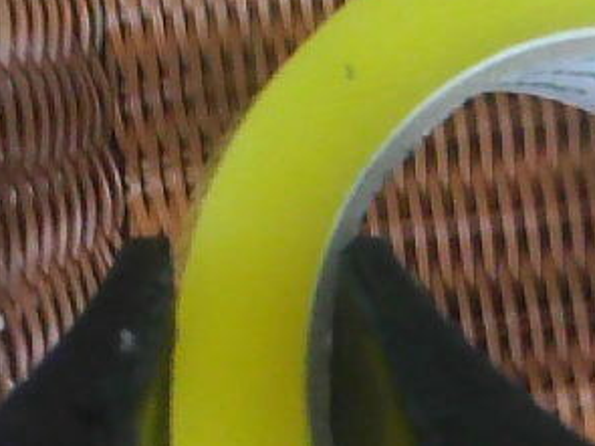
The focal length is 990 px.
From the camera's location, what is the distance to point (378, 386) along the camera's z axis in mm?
94

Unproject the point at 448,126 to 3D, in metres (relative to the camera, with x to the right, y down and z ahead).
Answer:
(0.036, -0.023, 0.239)

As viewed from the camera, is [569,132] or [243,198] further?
[569,132]

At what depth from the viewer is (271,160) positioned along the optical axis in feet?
0.381

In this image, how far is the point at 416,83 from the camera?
117mm

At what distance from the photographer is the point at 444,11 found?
118 millimetres

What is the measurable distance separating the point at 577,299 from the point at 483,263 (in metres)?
0.023

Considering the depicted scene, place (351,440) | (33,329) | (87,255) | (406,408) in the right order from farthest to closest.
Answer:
1. (87,255)
2. (33,329)
3. (351,440)
4. (406,408)

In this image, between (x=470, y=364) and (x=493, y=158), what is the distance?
0.506ft

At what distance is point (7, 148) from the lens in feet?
0.679

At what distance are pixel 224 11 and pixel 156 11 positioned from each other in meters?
0.017

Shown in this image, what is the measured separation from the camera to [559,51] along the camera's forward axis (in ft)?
0.397

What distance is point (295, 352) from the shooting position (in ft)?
0.375

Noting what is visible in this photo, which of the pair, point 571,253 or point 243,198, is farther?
point 571,253

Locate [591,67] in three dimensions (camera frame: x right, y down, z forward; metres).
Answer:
(0.040, -0.021, 0.136)

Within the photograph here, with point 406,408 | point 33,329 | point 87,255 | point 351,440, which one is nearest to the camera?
point 406,408

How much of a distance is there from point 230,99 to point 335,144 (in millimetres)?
124

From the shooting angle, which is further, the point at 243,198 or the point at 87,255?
the point at 87,255

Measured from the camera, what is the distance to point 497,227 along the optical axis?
0.242 m

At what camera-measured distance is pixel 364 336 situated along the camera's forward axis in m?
0.100

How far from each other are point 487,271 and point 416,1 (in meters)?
0.134

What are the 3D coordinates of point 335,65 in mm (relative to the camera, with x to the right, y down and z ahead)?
(5, -19, 117)
